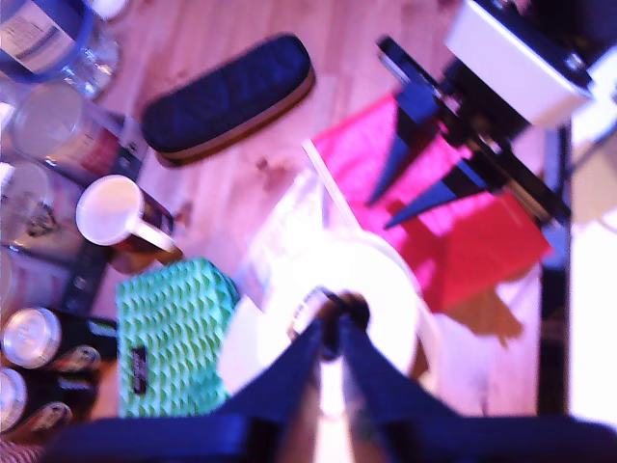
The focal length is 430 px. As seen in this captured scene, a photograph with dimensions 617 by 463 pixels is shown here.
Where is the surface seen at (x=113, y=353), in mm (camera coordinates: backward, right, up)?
(-510, -235, -136)

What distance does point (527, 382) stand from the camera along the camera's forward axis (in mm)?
417

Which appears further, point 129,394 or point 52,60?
point 52,60

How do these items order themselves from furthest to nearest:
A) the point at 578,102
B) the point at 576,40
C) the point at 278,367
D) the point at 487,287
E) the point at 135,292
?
the point at 135,292 > the point at 487,287 > the point at 576,40 > the point at 578,102 > the point at 278,367

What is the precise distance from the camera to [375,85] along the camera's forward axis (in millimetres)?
555

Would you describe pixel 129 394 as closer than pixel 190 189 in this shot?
Yes

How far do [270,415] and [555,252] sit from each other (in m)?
0.443

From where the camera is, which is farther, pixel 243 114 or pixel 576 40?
pixel 243 114

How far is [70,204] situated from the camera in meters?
0.503

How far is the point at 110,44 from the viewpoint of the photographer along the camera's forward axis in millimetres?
642

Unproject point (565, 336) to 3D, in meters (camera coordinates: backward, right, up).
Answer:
(-0.421, 0.240, -0.095)

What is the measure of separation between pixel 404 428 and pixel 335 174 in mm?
470

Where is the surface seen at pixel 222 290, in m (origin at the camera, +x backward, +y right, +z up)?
(-0.470, -0.100, -0.058)

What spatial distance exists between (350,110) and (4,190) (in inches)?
16.16

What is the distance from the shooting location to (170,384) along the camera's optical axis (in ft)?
1.583

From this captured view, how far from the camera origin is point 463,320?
447 millimetres

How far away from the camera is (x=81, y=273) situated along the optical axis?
0.528 m

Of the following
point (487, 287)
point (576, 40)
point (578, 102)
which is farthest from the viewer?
point (487, 287)

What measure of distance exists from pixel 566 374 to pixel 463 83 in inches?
11.81

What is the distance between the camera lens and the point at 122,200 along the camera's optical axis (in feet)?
1.651

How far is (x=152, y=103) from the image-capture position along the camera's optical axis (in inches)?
22.39

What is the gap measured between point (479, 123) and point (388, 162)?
6.5 centimetres

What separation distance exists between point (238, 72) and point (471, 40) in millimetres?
401
